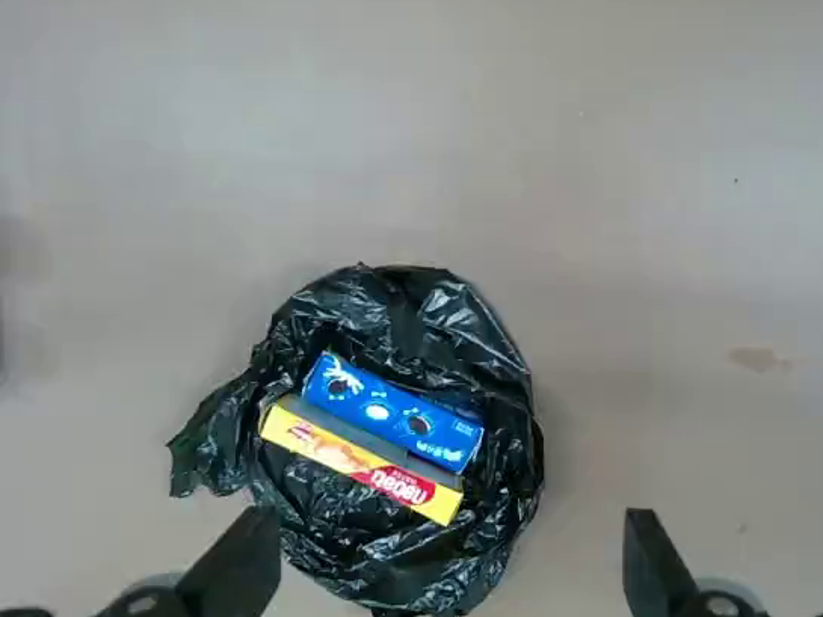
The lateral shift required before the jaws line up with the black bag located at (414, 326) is 61 mm to the left.
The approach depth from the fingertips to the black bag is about 365 mm.
